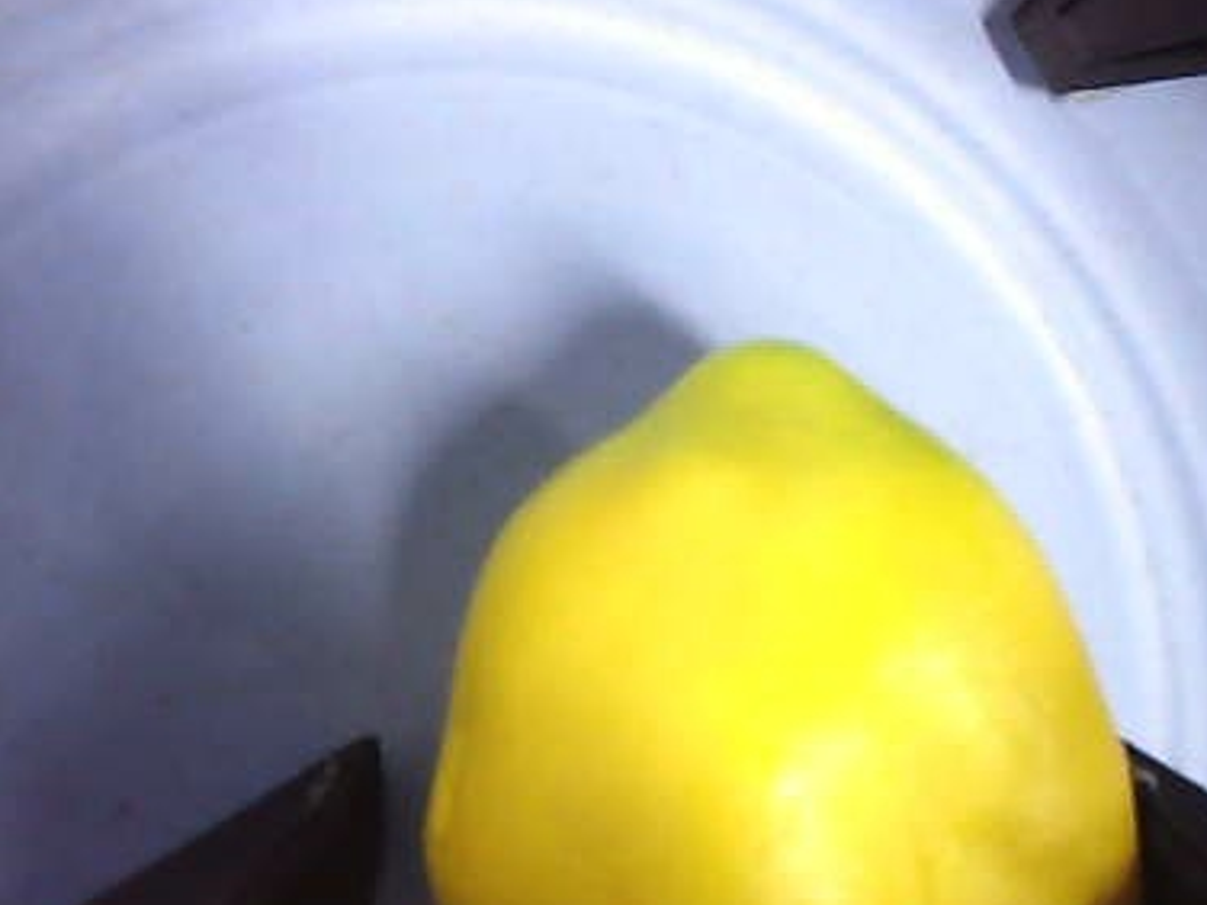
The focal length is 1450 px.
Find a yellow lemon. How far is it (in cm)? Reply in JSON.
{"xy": [784, 839], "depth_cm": 9.2}
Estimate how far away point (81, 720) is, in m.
0.143
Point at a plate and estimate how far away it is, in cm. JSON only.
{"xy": [235, 133], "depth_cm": 15.1}
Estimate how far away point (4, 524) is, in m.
0.142
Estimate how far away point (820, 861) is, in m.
0.092
